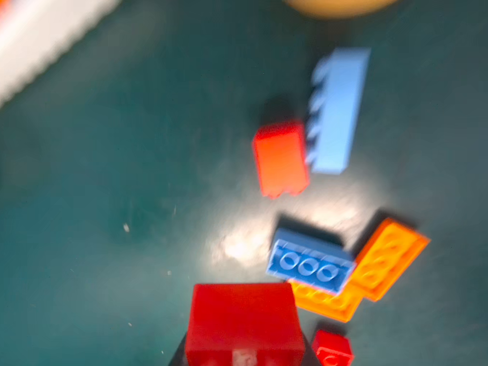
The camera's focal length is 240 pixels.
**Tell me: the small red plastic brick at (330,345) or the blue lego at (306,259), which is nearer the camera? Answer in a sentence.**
The blue lego is in front.

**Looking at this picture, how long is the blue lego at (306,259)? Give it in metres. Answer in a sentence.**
It measures roughly 0.065 m.

